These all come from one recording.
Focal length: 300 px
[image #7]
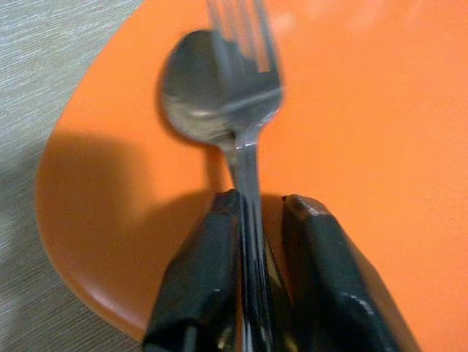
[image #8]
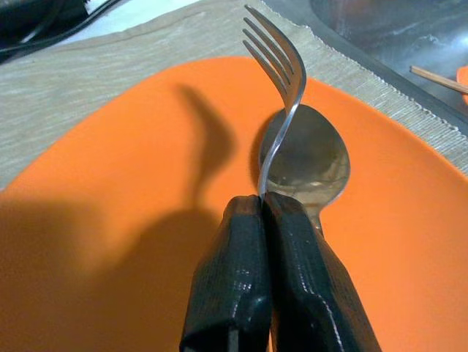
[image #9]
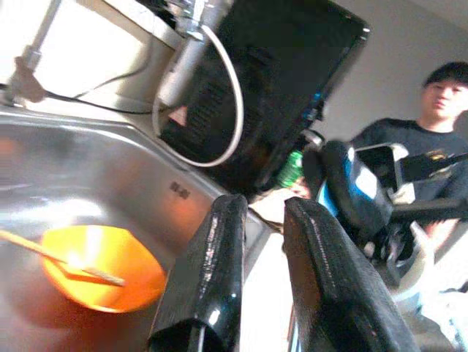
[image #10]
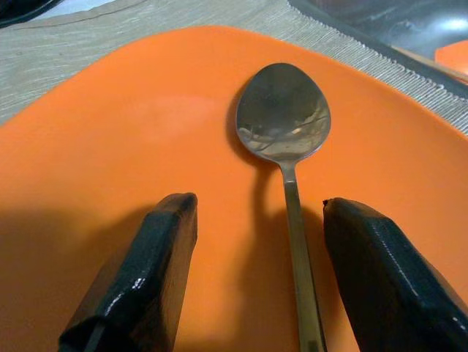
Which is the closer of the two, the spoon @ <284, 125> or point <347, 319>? It's point <347, 319>.
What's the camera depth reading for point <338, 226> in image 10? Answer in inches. The camera is 3.5 in from point <338, 226> in image 10.
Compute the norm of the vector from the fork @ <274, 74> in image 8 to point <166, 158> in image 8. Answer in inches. About 2.8 in, straight-line.
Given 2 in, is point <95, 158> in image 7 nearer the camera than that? No
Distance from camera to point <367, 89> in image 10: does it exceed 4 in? Yes
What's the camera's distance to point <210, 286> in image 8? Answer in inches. Its depth is about 2.4 in.
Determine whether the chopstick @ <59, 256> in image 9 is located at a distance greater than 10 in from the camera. Yes
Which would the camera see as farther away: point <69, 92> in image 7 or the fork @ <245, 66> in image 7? Point <69, 92> in image 7 is the farther one.
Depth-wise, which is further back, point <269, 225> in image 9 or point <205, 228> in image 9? The farther one is point <269, 225> in image 9.
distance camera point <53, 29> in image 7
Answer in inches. Around 6.7 in.
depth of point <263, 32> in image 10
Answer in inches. It's about 7.9 in away.
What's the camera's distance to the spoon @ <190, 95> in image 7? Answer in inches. Roughly 4.9 in from the viewpoint.
